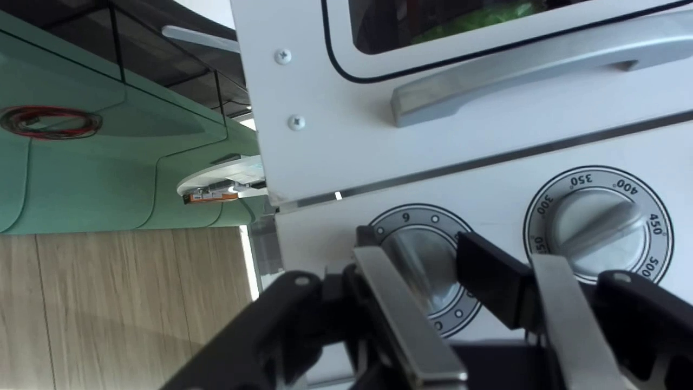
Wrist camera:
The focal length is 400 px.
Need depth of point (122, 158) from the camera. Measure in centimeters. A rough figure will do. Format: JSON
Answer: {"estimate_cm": 210}
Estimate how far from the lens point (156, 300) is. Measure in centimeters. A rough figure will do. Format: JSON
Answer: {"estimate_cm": 242}
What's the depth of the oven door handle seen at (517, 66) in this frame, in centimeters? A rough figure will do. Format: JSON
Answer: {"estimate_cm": 16}
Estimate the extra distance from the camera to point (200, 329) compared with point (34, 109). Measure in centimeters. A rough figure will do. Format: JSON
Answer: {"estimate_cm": 125}
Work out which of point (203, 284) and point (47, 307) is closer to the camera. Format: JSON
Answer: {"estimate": "point (47, 307)"}
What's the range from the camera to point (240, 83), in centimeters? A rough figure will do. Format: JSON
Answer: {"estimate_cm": 250}
